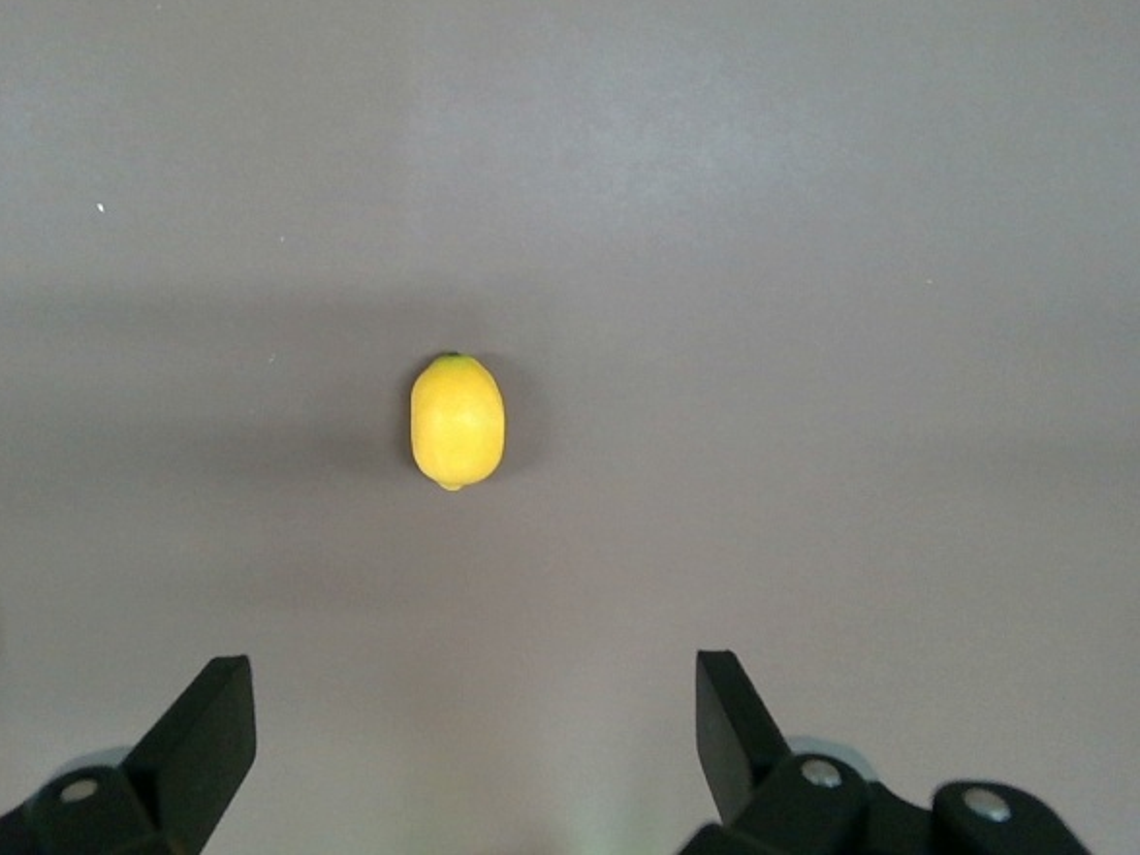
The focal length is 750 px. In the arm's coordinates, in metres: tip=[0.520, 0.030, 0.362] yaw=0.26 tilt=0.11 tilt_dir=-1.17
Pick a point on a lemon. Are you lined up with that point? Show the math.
Lemon: pixel (456, 400)
Going straight down, the gripper lands at: (494, 360)
Offset right in the image ≈ -0.024 m
Offset up in the image ≈ -0.015 m
Image right, in the arm's axes = (cos(yaw), sin(yaw)) = (cos(0.26), sin(0.26)) = (0.966, 0.257)
Image up, in the arm's axes = (-sin(yaw), cos(yaw)) = (-0.257, 0.966)
Move = offset right × image right + offset up × image up = -0.024 × (0.966, 0.257) + (-0.015) × (-0.257, 0.966) = (-0.019, -0.021) m
New position = tip + move = (0.520, 0.030) + (-0.019, -0.021) = (0.501, 0.009) m
Distance to move = √((-0.019)² + (-0.021)²) = 0.028 m
Lined up (within 0.02 m)? 0.028 ≥ 0.02, so no
